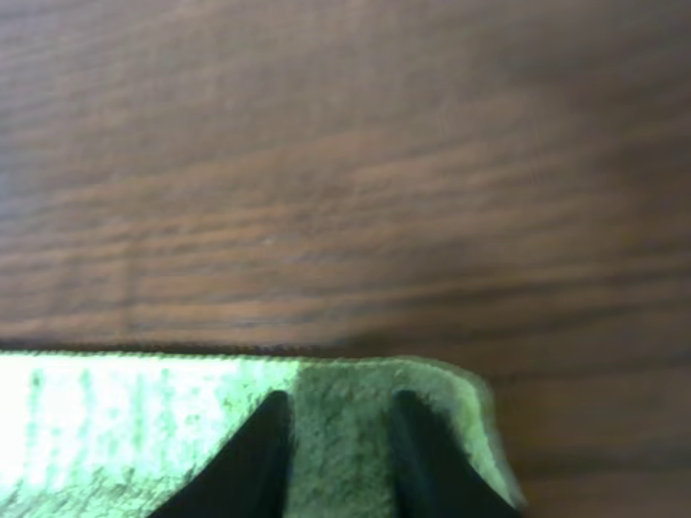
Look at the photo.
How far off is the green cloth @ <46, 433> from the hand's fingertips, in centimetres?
7.7
